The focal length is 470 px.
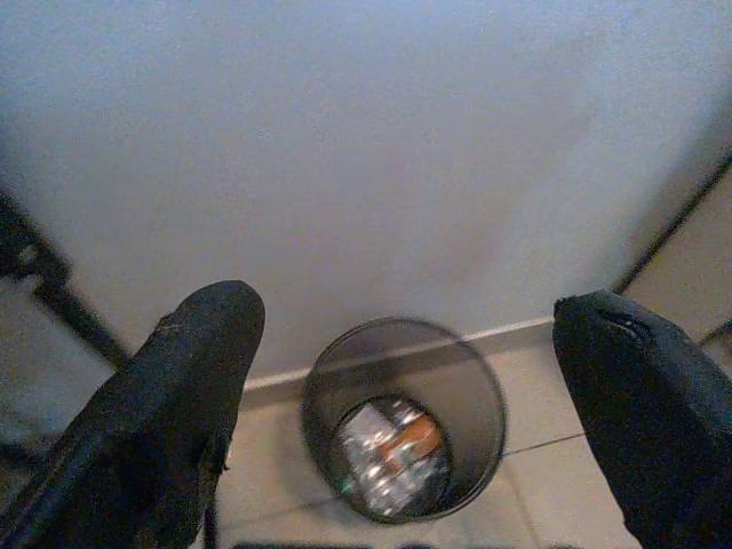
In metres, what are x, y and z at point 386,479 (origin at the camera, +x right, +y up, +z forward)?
(0.026, -0.332, 0.748)

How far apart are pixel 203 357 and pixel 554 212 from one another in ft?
1.927

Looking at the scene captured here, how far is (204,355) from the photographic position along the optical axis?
0.069 meters

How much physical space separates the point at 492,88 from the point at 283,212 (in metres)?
0.229

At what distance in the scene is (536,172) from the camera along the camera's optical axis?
0.521 meters

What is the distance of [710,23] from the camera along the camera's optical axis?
41.4 centimetres

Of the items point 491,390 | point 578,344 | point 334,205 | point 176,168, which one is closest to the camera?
point 578,344

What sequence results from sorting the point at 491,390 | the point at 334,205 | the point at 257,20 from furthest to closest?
the point at 491,390
the point at 334,205
the point at 257,20

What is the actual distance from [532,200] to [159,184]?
410 millimetres

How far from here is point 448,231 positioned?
567 millimetres

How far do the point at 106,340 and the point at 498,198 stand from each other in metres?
0.440

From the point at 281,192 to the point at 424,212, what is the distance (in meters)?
0.165

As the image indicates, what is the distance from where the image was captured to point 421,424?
2.572 feet

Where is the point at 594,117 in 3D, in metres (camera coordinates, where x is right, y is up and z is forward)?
(0.229, 0.160, 0.473)

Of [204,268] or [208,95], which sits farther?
[204,268]

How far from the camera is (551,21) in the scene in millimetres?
374

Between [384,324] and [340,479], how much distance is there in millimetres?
265

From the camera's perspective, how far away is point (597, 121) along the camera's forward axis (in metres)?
0.481

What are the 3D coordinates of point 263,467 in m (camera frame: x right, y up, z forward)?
(-0.179, -0.325, 0.780)

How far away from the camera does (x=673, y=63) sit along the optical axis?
1.444ft

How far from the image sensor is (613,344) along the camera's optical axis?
0.077 metres

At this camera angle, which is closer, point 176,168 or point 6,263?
point 6,263

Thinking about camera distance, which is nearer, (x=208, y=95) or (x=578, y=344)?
(x=578, y=344)
